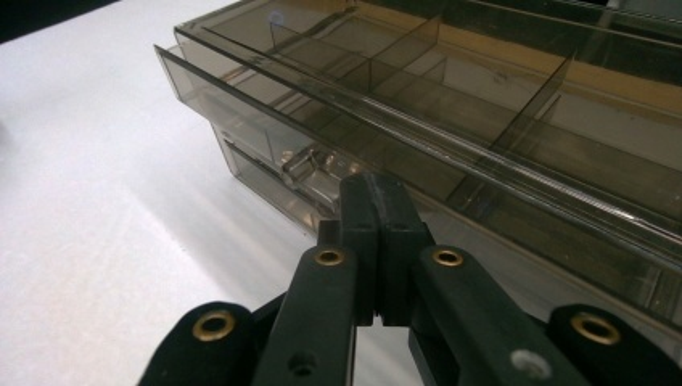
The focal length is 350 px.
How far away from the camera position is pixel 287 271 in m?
0.197

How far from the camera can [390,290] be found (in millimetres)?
79

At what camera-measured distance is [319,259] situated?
0.237 feet

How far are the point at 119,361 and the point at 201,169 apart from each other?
0.131 m

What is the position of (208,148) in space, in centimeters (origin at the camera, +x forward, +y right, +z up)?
(26.9, -10.2, 3.4)

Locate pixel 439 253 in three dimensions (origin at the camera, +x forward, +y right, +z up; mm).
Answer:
(74, 21, -13)

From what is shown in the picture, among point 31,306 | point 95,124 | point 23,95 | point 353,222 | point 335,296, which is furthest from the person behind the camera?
point 23,95

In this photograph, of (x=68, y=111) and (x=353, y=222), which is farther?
(x=68, y=111)

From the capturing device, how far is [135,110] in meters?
0.308

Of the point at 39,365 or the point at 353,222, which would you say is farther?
the point at 39,365

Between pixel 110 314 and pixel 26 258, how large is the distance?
78 mm

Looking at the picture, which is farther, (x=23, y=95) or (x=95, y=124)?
(x=23, y=95)

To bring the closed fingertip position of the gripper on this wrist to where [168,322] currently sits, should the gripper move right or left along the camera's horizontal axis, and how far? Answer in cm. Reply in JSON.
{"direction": "left", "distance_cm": 9.9}

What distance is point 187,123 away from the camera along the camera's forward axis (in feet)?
0.962

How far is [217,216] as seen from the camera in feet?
0.740

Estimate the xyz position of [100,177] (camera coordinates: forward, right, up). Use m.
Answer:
(0.255, -0.176, 0.011)

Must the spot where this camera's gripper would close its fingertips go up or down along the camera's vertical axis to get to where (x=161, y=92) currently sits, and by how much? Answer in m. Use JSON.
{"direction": "up", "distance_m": 0.100}

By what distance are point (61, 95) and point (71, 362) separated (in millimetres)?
271

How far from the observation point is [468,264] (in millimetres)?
70

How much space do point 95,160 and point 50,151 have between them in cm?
4.4

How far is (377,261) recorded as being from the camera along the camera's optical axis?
0.082 meters

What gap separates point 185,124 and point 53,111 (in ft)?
0.433

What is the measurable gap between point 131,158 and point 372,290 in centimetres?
25.5

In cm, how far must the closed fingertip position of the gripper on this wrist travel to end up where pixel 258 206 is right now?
13.2

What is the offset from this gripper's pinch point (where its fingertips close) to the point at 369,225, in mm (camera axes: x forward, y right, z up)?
(-31, -2, -1)

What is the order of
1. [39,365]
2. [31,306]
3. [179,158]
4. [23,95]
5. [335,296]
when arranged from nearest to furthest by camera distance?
[335,296]
[39,365]
[31,306]
[179,158]
[23,95]

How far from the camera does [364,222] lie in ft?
0.270
